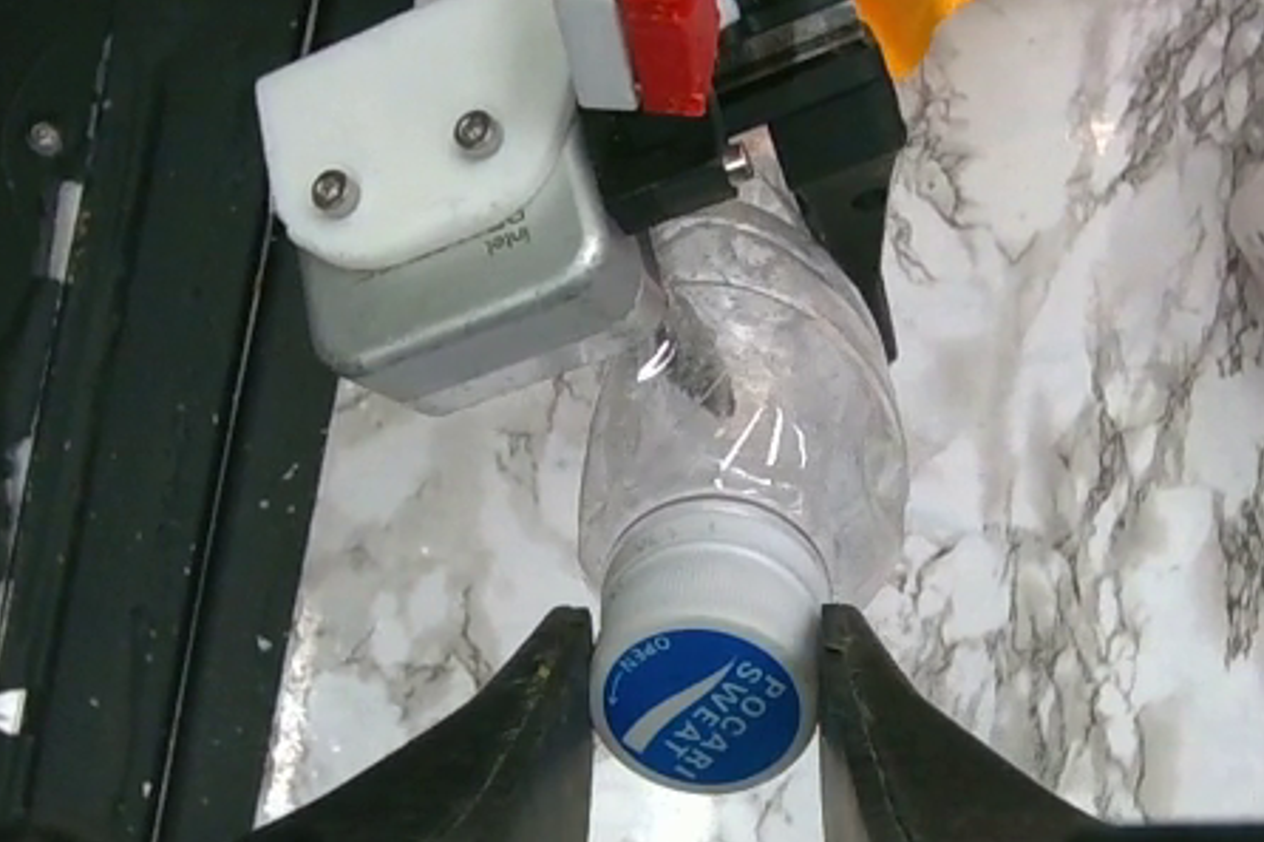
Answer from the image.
The camera is separated from the bottle at (743, 463) by 16.6 centimeters.
The width across the bottle at (743, 463) works out to 5.4 centimeters.
